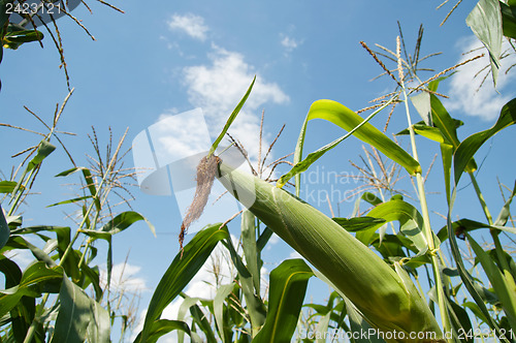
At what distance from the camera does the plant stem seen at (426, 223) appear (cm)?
106.3
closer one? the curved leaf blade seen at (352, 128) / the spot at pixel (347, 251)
spot at pixel (347, 251)
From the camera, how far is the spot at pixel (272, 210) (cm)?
76.6
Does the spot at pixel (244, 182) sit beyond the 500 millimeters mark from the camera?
Yes.
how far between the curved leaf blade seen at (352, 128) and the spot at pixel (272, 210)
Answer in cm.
45.1
